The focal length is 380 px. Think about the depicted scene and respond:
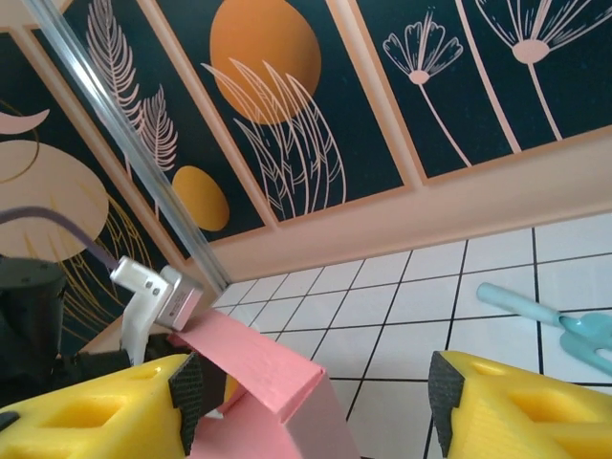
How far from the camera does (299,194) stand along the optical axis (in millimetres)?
800

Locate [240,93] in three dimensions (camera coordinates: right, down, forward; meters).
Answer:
(-0.127, -0.274, 0.735)

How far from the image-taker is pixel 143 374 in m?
0.08

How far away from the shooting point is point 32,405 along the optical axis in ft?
0.22

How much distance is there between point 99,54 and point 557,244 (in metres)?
0.97

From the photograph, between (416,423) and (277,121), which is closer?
(416,423)

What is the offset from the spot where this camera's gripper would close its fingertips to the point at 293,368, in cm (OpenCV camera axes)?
(-1.0, 4.9, 13.9)

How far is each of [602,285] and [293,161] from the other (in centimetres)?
53.8

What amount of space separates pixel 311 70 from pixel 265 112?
130mm

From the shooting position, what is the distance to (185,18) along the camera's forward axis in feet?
2.30

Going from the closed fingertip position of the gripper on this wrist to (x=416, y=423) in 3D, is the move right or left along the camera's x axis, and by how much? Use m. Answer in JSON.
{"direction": "right", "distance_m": 0.113}

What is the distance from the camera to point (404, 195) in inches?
27.37

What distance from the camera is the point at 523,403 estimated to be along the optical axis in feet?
0.23

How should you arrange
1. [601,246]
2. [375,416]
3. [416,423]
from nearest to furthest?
[416,423] → [375,416] → [601,246]

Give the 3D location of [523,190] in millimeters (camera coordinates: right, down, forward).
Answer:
(348, -68, 599)

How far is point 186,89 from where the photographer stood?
78.6cm

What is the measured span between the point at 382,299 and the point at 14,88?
0.84 metres

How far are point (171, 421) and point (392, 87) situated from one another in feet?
2.04

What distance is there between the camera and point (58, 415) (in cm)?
6.5

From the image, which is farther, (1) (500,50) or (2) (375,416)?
(1) (500,50)

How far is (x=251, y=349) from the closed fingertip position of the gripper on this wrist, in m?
0.17

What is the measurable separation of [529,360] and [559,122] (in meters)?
0.35

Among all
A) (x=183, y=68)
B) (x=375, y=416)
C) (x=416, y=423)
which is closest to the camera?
(x=416, y=423)

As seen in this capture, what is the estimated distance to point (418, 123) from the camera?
0.62 meters

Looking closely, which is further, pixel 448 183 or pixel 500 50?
pixel 448 183

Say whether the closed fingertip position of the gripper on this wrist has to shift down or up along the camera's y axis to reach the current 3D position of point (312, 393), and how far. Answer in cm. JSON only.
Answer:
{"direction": "down", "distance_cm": 5.8}

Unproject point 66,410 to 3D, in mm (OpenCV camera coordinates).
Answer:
(-43, 31, 66)
